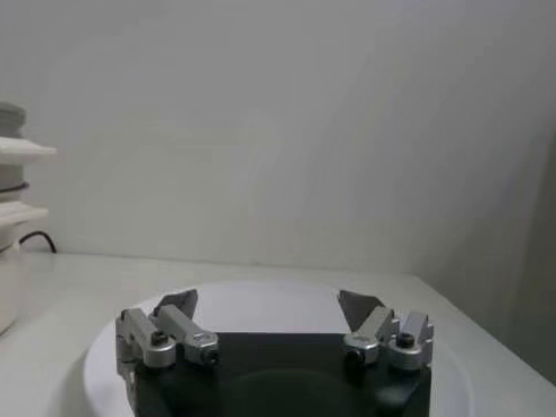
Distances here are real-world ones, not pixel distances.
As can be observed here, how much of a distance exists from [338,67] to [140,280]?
452 mm

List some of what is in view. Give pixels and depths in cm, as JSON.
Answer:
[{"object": "white plate", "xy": [259, 294], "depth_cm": 46.3}]

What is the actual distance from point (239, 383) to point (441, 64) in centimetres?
63.1

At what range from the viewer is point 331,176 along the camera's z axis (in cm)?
64.4

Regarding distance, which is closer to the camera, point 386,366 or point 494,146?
point 386,366

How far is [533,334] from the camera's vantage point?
2.313ft

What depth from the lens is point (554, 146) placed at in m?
0.65

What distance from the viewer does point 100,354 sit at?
28.4cm

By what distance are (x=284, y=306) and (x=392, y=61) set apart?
0.42 metres

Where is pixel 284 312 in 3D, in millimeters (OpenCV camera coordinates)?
(7, 121, 439)

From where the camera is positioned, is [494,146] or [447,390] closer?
[447,390]

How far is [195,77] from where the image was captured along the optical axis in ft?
2.01

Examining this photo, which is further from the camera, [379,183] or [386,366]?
[379,183]

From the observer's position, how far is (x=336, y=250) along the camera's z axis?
66.6 cm

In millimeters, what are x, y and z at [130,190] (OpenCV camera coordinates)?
(-258, -30, 639)

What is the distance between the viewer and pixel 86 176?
633 mm

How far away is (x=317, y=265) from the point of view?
2.198 feet

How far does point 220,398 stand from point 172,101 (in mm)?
577
